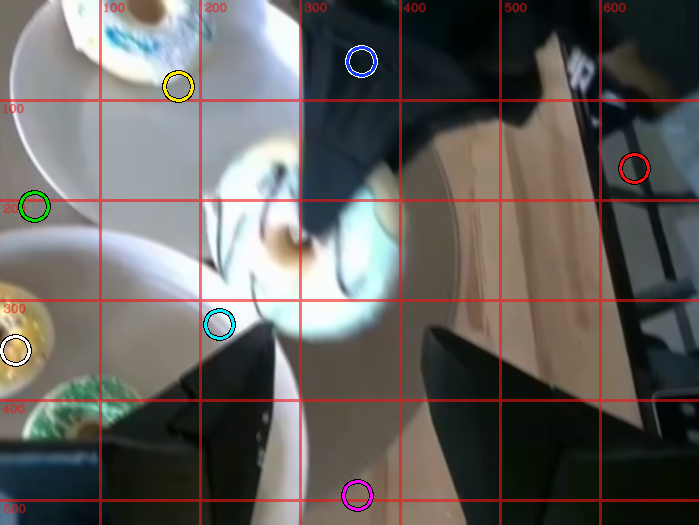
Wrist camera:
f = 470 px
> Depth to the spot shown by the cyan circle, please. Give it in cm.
23.2
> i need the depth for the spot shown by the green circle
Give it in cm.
22.6
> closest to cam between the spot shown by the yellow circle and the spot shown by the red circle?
spot shown by the yellow circle
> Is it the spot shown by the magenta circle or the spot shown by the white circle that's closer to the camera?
spot shown by the white circle
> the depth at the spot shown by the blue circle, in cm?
14.7
